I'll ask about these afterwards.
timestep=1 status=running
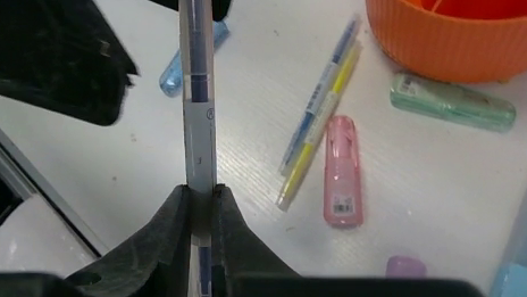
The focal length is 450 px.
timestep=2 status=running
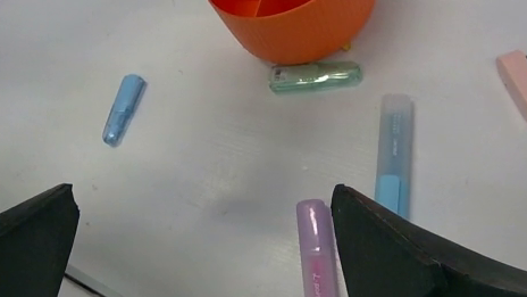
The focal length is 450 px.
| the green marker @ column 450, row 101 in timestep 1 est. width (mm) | 27 |
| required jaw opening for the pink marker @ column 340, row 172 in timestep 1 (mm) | 26 |
